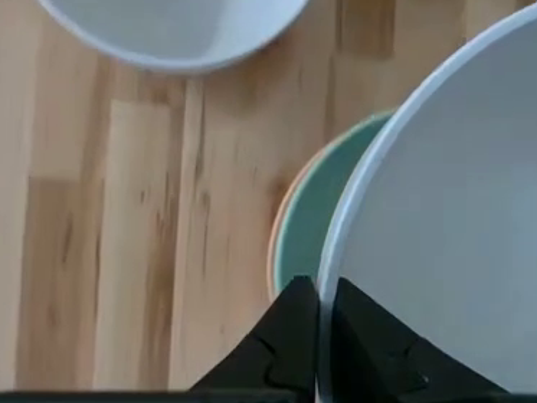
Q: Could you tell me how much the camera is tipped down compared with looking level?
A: 82°
